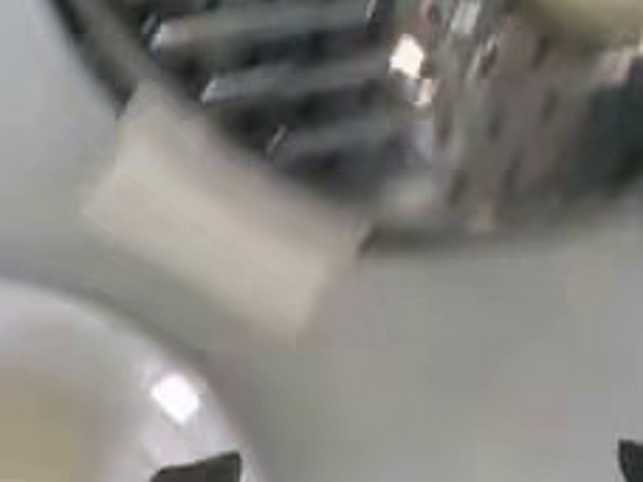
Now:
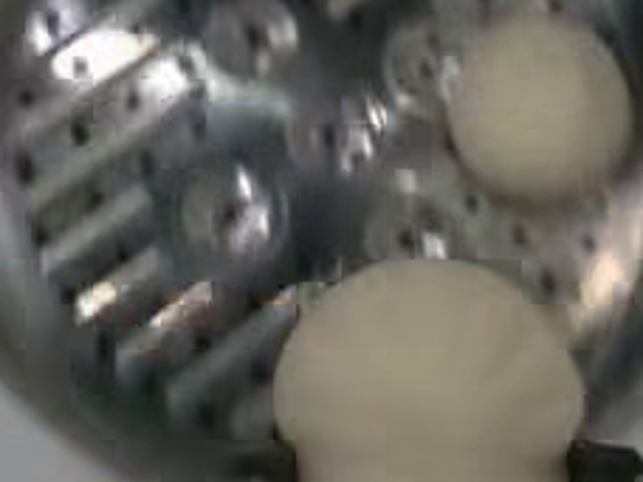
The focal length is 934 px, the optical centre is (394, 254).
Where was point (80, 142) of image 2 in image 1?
out of view
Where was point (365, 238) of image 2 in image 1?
out of view
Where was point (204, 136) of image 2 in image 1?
out of view
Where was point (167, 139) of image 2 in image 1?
out of view
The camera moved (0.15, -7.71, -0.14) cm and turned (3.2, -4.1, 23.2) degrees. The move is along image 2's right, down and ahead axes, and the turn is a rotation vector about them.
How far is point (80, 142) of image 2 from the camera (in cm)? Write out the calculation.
In image 1: out of view, so can't triangulate
Depth ≈ 36.0 cm
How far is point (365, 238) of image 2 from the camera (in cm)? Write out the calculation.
In image 1: out of view, so can't triangulate
Depth ≈ 37.6 cm
